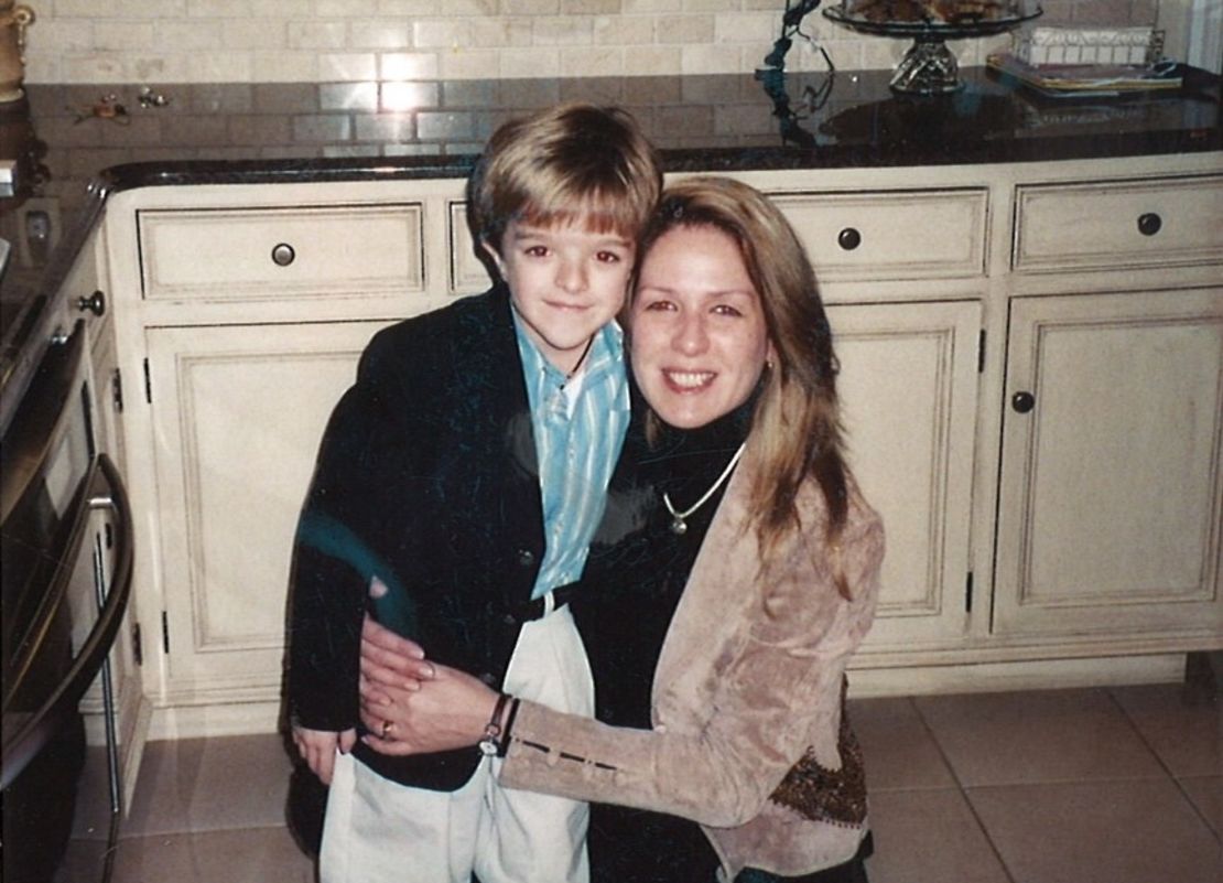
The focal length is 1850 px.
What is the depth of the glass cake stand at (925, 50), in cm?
316.6
